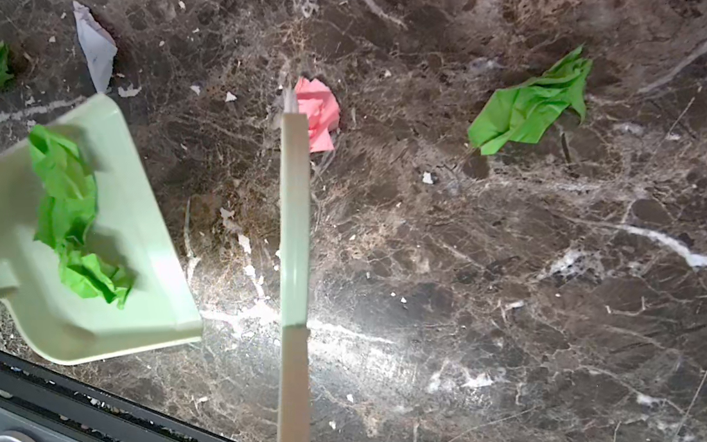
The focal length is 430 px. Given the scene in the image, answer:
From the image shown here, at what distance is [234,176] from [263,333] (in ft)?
0.377

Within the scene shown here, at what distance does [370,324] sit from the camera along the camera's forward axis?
0.313m

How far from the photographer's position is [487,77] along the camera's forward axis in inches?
11.39

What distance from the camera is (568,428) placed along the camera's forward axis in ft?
0.982

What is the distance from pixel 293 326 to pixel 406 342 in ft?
0.743

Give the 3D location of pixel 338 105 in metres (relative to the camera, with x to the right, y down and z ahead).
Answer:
(-0.013, -0.070, 0.299)

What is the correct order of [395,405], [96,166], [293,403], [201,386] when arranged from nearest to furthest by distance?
[293,403] < [96,166] < [395,405] < [201,386]

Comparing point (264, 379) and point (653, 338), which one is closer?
point (653, 338)

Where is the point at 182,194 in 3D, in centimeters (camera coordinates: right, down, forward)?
(-13.5, -1.8, 32.5)

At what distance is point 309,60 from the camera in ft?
0.995

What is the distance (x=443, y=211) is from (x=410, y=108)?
0.218 feet

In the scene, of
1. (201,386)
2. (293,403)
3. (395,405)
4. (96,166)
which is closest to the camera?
(293,403)

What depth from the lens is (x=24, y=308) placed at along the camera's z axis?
0.241 meters

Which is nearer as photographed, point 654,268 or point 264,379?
point 654,268

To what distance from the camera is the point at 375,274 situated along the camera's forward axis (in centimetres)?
30.9

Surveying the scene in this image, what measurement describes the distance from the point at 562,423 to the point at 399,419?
4.15 inches

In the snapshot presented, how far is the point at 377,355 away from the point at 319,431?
0.077 metres

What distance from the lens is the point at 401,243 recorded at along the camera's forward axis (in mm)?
304

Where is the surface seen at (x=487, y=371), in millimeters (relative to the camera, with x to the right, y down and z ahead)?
(88, 97, 304)

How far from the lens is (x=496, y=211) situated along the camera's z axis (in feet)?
0.967

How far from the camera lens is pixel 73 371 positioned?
1.172 ft

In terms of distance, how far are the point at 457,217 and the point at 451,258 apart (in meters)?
0.026
